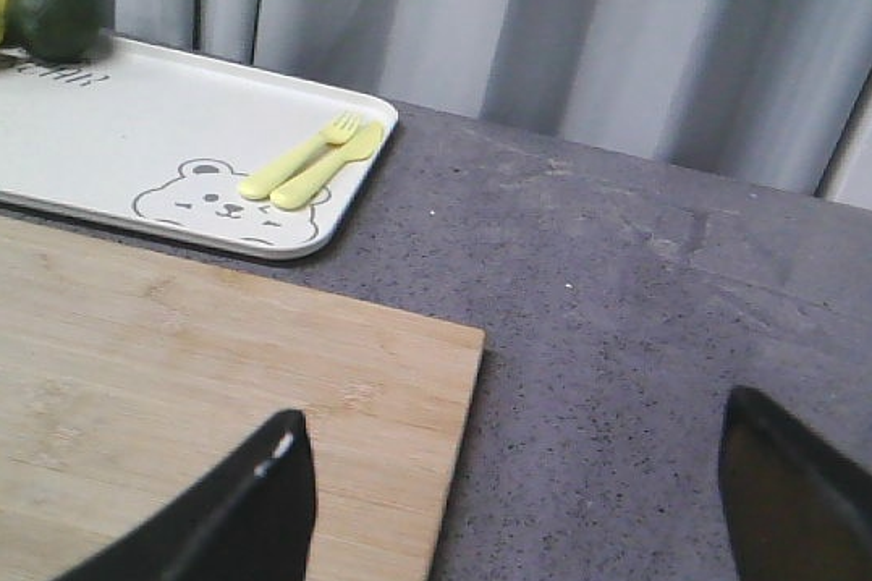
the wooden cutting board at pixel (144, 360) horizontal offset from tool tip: Left by 0.17 metres
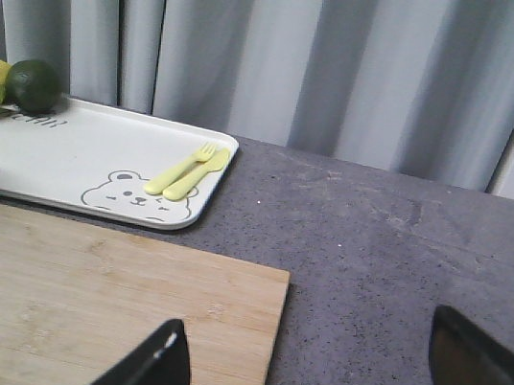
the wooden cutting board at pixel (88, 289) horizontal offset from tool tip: Left by 0.17 metres
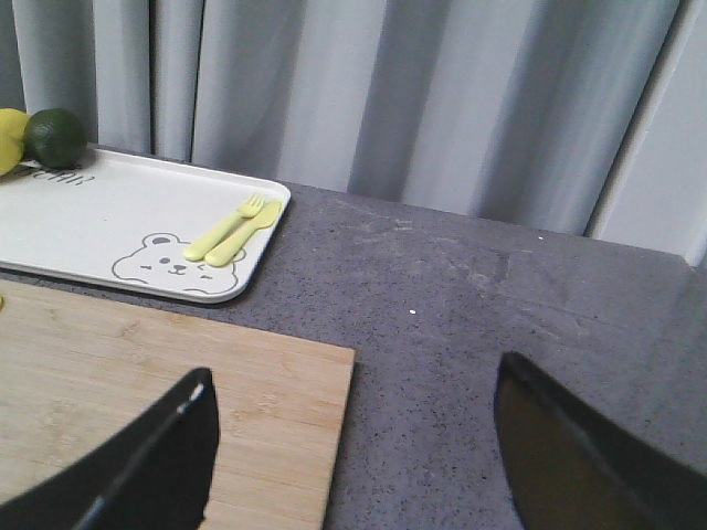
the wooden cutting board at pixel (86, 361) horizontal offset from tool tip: Left by 0.19 metres
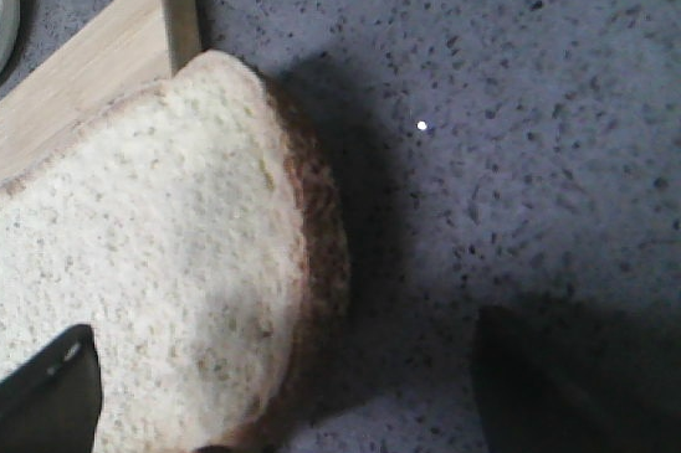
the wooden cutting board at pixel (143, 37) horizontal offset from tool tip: Left by 0.05 metres
